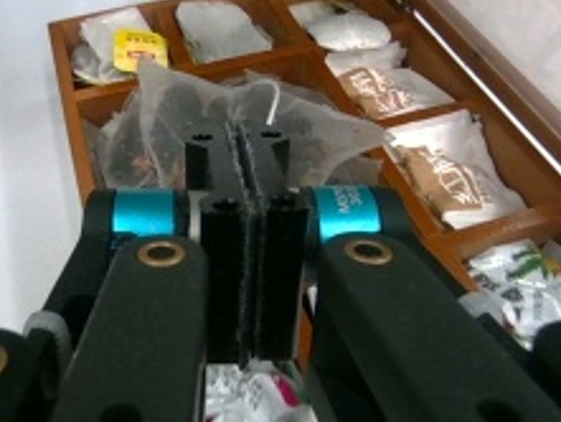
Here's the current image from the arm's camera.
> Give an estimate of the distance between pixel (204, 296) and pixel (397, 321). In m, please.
0.023
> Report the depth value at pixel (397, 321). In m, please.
0.067
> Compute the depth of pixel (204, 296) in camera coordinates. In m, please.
0.069
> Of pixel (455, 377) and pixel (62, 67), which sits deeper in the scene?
pixel (62, 67)
